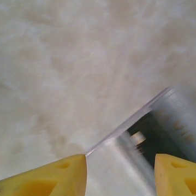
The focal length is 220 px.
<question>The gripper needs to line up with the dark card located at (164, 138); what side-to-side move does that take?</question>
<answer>The lateral offset of the dark card located at (164, 138) from the gripper fingertips is 43 mm right.</answer>
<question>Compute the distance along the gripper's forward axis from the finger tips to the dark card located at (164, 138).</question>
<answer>The approach-axis offset between the TCP and the dark card located at (164, 138) is 96 mm.</answer>
